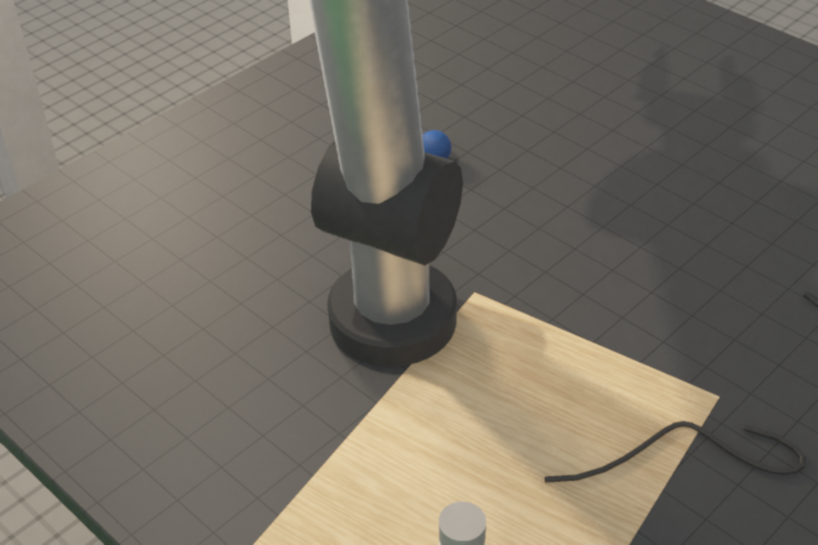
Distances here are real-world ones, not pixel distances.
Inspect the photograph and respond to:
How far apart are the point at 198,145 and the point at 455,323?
0.436 m

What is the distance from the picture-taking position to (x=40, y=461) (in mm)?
1096

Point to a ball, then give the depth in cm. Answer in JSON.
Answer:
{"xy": [437, 144], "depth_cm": 137.8}

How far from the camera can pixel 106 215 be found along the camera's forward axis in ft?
4.432

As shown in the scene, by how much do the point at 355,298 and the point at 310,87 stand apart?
44.3 centimetres

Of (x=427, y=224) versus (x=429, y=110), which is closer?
(x=427, y=224)

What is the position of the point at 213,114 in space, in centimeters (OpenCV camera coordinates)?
(-24.1, -19.5, 148.9)

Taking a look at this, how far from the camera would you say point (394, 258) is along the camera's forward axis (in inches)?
43.64

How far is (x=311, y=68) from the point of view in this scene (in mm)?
1560

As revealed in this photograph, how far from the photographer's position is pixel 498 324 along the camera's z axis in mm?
1212

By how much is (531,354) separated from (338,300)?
0.196 metres

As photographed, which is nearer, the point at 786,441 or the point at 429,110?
the point at 786,441

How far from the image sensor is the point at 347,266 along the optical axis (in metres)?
1.281

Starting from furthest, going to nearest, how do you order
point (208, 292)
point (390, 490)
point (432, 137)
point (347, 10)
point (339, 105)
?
point (432, 137) > point (208, 292) > point (390, 490) > point (339, 105) > point (347, 10)

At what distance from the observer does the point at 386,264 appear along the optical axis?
1.112 meters

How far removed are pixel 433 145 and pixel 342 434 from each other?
406 mm

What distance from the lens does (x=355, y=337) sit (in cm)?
115.7

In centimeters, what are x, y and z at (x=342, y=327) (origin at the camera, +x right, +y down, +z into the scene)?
(-6.4, 5.3, 116.6)
